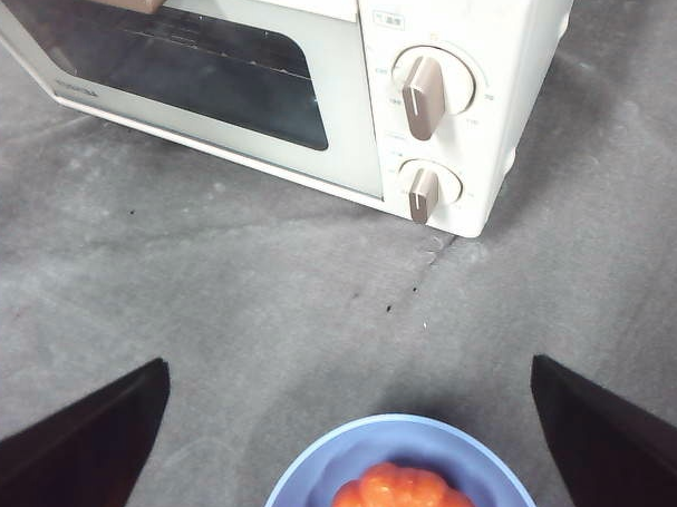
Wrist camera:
- pixel [32, 74] observed depth: 40 centimeters
- camera range to pixel [180, 391]: 33 centimeters
- pixel [648, 74] or pixel [354, 339] in front: Pixel [354, 339]
